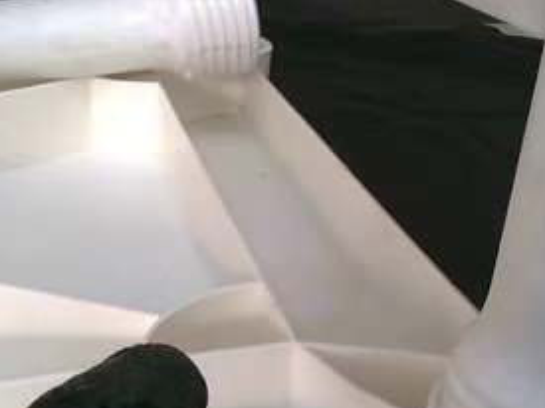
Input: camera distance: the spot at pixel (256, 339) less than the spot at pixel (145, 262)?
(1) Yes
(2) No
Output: 1
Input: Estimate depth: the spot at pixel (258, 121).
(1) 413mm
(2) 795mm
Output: 1
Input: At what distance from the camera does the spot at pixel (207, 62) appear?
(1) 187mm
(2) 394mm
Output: 2
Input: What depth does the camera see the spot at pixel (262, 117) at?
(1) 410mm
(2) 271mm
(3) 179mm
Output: 1
